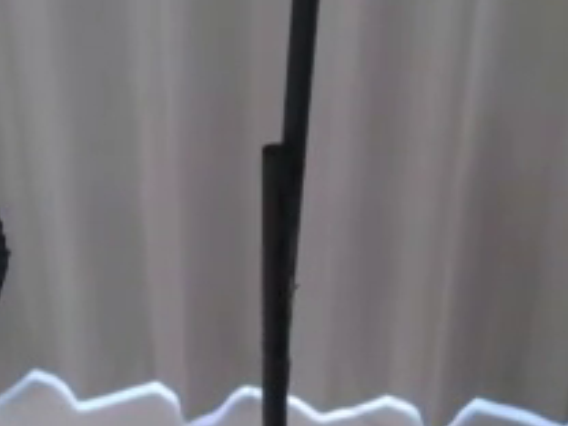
Along the camera's viewing axis, the spot at pixel (x=389, y=370) is 1.55m out.
The depth of the spot at pixel (x=550, y=192) is 1.38m.
From the look of it, the spot at pixel (x=126, y=219) is 1.42m from the camera.
The z-distance from the camera to the spot at pixel (x=17, y=20) is 1.27m.
The distance between the lens and the spot at pixel (x=501, y=66) is 1.28m.
The estimated depth of the spot at pixel (x=151, y=143) from the camera is 1.36m.
